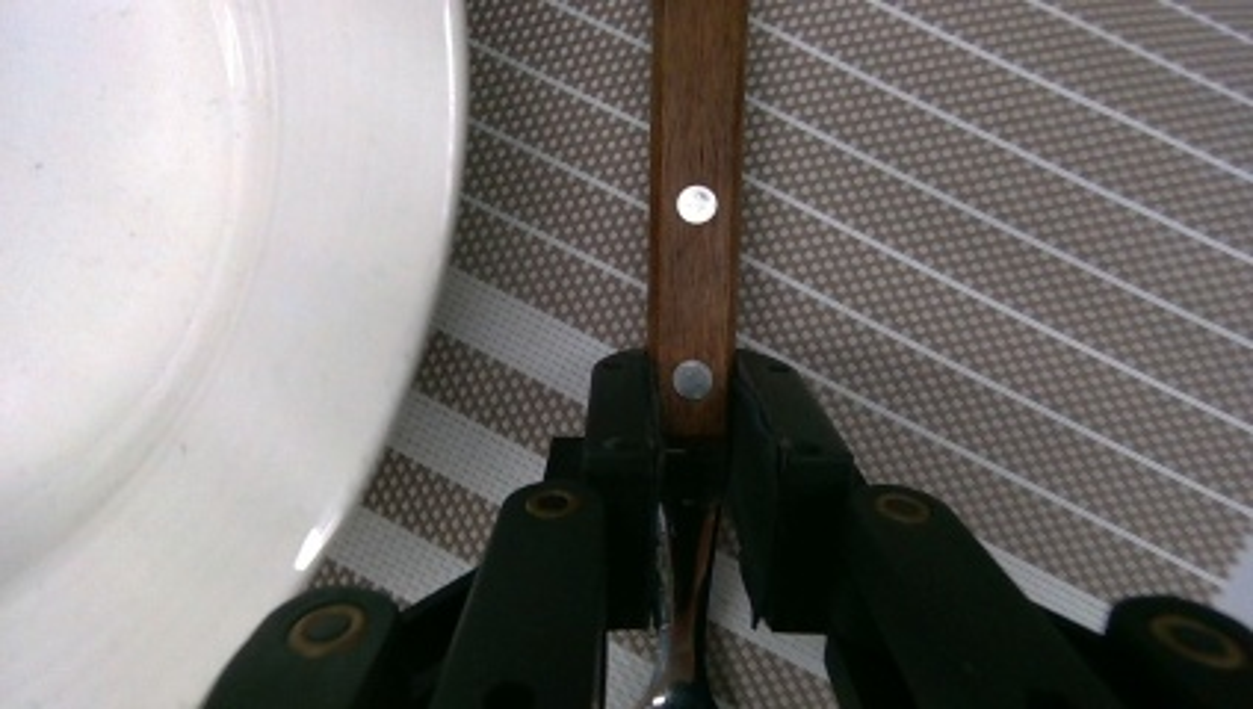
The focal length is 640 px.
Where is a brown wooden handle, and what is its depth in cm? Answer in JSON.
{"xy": [692, 39], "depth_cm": 8.7}
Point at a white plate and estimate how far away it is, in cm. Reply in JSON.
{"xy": [231, 131], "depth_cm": 10.8}
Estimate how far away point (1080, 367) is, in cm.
11.3
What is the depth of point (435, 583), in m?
0.116
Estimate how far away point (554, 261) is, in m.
0.117
